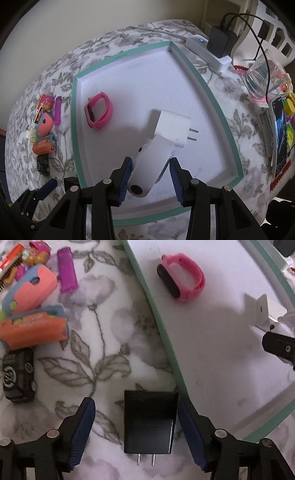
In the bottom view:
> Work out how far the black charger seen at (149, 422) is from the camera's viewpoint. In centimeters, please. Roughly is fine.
12 cm
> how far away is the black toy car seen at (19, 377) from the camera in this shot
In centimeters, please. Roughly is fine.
12 cm
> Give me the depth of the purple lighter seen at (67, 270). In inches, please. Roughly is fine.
6 in
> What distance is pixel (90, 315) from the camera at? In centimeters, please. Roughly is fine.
16 cm
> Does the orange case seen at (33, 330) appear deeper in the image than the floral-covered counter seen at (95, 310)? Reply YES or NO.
NO
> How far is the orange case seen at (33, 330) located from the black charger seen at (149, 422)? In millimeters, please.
123 mm
